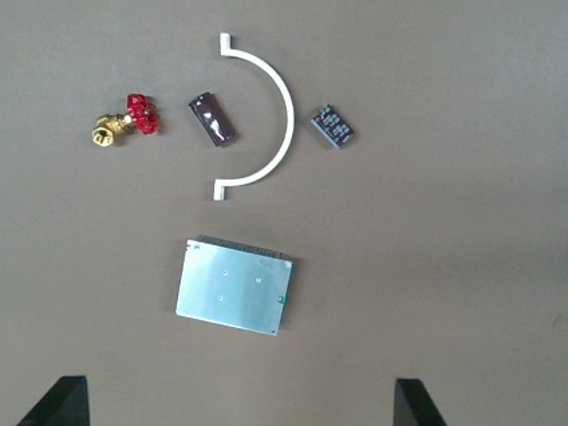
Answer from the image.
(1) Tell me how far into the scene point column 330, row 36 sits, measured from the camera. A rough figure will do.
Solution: approximately 617 mm
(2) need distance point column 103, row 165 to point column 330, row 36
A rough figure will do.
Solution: approximately 323 mm
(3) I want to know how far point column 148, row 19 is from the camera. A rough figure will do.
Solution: approximately 621 mm
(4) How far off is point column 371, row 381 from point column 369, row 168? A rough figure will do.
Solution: approximately 282 mm
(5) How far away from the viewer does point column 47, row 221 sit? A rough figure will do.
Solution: approximately 670 mm
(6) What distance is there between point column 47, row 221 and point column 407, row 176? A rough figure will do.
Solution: approximately 465 mm
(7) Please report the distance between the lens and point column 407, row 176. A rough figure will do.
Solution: approximately 642 mm
